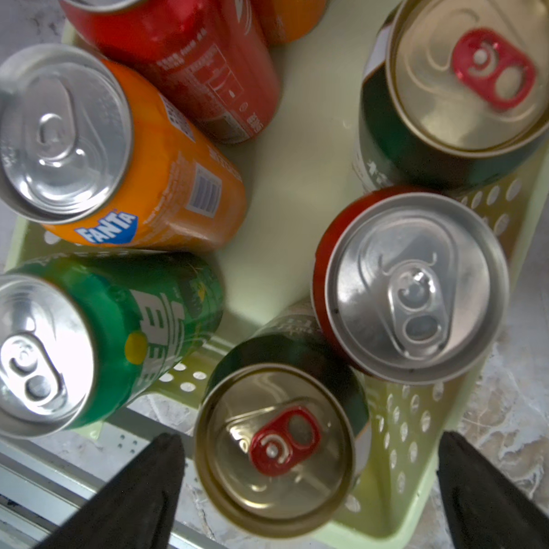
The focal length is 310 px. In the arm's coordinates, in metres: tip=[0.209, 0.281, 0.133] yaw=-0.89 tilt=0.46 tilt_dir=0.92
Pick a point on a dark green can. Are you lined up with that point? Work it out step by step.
Dark green can: at (277, 447)
Where the gripper would land: (314, 441)
Gap right in the image ~ -0.012 m
Gap up in the image ~ -0.002 m
Image right, in the arm's axes = (cos(yaw), sin(yaw)) = (cos(-0.89), sin(-0.89)) = (0.629, -0.777)
Image up, in the arm's axes = (-sin(yaw), cos(yaw)) = (0.777, 0.629)
Move = gap right * image right + gap up * image up = -0.012 * (0.629, -0.777) + (-0.002) * (0.777, 0.629) = (-0.009, 0.008) m
Target = tip + move = (0.209, 0.281) + (-0.009, 0.008) = (0.200, 0.289) m
Length of the move = sqrt((-0.009)**2 + 0.008**2) = 0.012 m
Lined up (within 0.02 m)? 0.012 < 0.02, so yes
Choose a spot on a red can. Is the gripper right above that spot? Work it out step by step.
Red can: at (415, 284)
Where the gripper would land: (314, 441)
Gap right in the image ~ 0.031 m
Gap up in the image ~ 0.047 m
Image right, in the arm's axes = (cos(yaw), sin(yaw)) = (cos(-0.89), sin(-0.89)) = (0.629, -0.777)
Image up, in the arm's axes = (-sin(yaw), cos(yaw)) = (0.777, 0.629)
Move = gap right * image right + gap up * image up = 0.031 * (0.629, -0.777) + 0.047 * (0.777, 0.629) = (0.056, 0.005) m
Target = tip + move = (0.209, 0.281) + (0.056, 0.005) = (0.265, 0.286) m
Length of the move = sqrt(0.056**2 + 0.005**2) = 0.056 m
Lined up (within 0.02 m)? 0.056 >= 0.02, so no
